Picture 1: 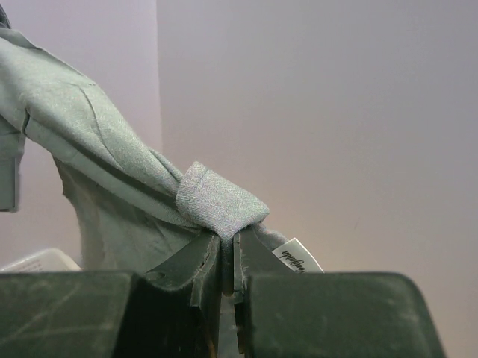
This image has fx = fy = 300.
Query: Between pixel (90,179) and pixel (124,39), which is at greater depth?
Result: Pixel (124,39) is further away.
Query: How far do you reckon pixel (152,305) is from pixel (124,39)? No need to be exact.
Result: Roughly 90 cm.
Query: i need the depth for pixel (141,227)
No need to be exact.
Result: Close to 19 cm.
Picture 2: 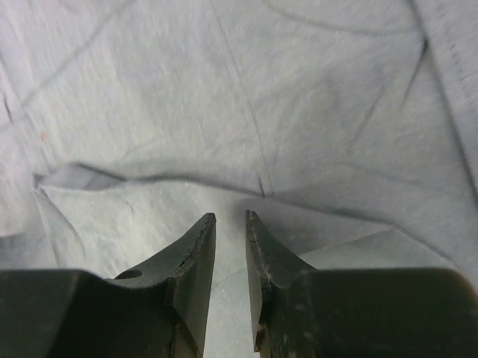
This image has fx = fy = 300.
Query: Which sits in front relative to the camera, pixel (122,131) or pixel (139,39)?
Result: Pixel (139,39).
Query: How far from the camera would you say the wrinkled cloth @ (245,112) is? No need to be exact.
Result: Roughly 16 cm from the viewpoint.
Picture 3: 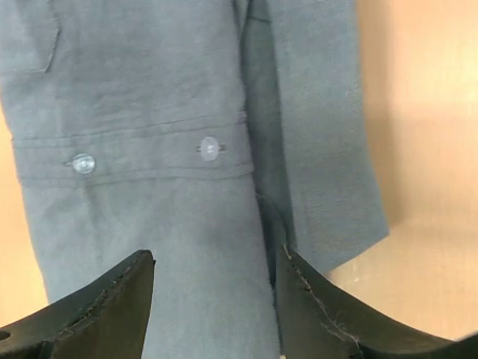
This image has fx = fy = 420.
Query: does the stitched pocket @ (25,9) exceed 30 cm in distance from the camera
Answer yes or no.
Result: No
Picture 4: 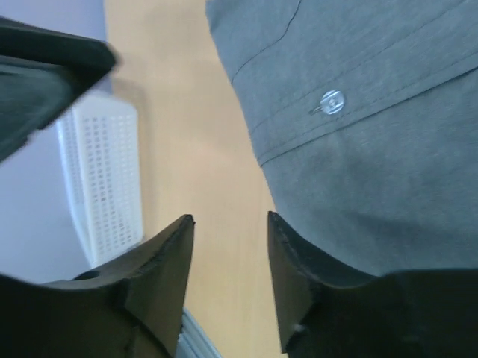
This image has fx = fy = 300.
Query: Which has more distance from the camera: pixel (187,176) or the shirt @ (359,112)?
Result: I'd go with pixel (187,176).
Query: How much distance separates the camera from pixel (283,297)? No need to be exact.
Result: About 8 cm.
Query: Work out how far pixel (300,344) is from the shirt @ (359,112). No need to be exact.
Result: Roughly 11 cm.
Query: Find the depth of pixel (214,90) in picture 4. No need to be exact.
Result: Roughly 31 cm from the viewpoint.
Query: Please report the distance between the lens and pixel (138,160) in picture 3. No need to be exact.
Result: It's about 23 cm away.
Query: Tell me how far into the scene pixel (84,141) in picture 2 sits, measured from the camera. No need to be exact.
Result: Maybe 23 cm.
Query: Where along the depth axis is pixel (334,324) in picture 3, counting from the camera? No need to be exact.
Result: It's 8 cm away.
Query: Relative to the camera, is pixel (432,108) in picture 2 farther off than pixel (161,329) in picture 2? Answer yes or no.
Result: Yes
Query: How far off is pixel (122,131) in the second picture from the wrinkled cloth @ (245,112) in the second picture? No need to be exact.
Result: Best guess: 10 cm.
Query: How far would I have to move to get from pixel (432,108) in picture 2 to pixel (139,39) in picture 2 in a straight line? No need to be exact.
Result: ~16 cm
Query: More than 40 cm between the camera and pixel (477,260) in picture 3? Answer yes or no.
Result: No
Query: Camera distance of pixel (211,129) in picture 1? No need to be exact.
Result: That's 81 cm.
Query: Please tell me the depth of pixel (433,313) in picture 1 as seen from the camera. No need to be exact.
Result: 61 cm from the camera.
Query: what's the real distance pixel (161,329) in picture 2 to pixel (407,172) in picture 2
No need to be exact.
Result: My estimate is 12 cm.
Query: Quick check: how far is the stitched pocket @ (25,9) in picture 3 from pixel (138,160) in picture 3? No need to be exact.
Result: The distance is about 10 cm.
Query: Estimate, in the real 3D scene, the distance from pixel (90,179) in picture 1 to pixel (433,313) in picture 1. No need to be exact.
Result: Estimated: 71 cm.
